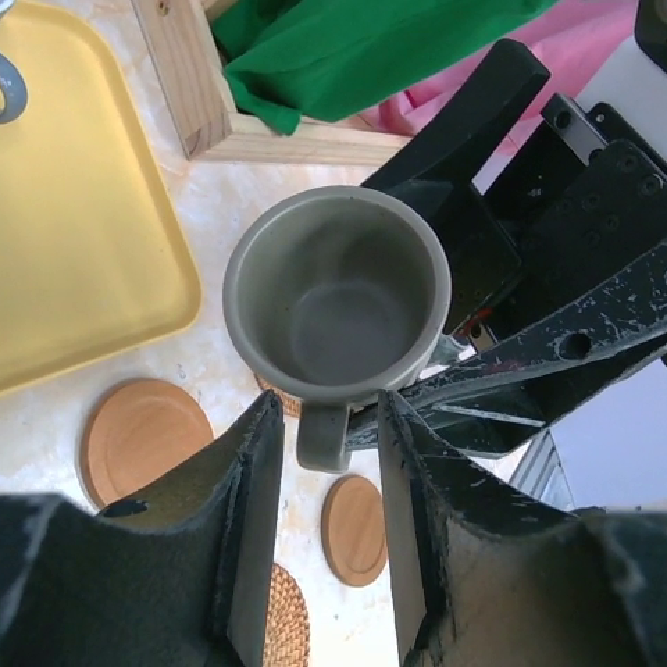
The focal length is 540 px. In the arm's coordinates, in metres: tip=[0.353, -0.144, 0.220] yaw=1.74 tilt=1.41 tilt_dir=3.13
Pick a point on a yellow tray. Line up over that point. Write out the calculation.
Yellow tray: pixel (35, 257)
Going straight down, the gripper lands at: (331, 404)
Error right in the picture ≈ -0.035 m
Error up in the picture ≈ 0.124 m
Picture right, in the arm's axes = (cos(yaw), sin(yaw)) = (cos(1.74), sin(1.74)) = (-0.168, 0.986)
Picture up, in the arm's axes = (-sin(yaw), cos(yaw)) = (-0.986, -0.168)
Move = error right × picture right + error up × picture up = -0.035 × (-0.168, 0.986) + 0.124 × (-0.986, -0.168) = (-0.116, -0.055) m
Target = tip + move = (0.353, -0.144) + (-0.116, -0.055) = (0.237, -0.199) m
Length of the move = √((-0.116)² + (-0.055)²) = 0.128 m
Lined up to begin with (within 0.02 m)? 0.128 ≥ 0.02, so no
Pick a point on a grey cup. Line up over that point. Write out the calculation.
Grey cup: pixel (338, 285)
Going straight down, the gripper lands at: (331, 404)
Error right in the picture ≈ 0.018 m
Error up in the picture ≈ 0.051 m
Picture right, in the arm's axes = (cos(yaw), sin(yaw)) = (cos(1.74), sin(1.74)) = (-0.168, 0.986)
Picture up, in the arm's axes = (-sin(yaw), cos(yaw)) = (-0.986, -0.168)
Move = error right × picture right + error up × picture up = 0.018 × (-0.168, 0.986) + 0.051 × (-0.986, -0.168) = (-0.053, 0.009) m
Target = tip + move = (0.353, -0.144) + (-0.053, 0.009) = (0.300, -0.135) m
Length of the move = √((-0.053)² + 0.009²) = 0.054 m
Lined up to begin with (within 0.02 m)? 0.054 ≥ 0.02, so no
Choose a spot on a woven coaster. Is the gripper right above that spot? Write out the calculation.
Woven coaster: pixel (285, 598)
Going straight down, the gripper lands at: (331, 404)
Error right in the picture ≈ 0.185 m (measured in the arm's xy plane; from this camera angle, the point appears left of the landing spot)
Error up in the picture ≈ -0.048 m
Picture right, in the arm's axes = (cos(yaw), sin(yaw)) = (cos(1.74), sin(1.74)) = (-0.168, 0.986)
Picture up, in the arm's axes = (-sin(yaw), cos(yaw)) = (-0.986, -0.168)
Move = error right × picture right + error up × picture up = 0.185 × (-0.168, 0.986) + (-0.048) × (-0.986, -0.168) = (0.016, 0.190) m
Target = tip + move = (0.353, -0.144) + (0.016, 0.190) = (0.369, 0.046) m
Length of the move = √(0.016² + 0.190²) = 0.191 m
Lined up (within 0.02 m)? 0.191 ≥ 0.02, so no
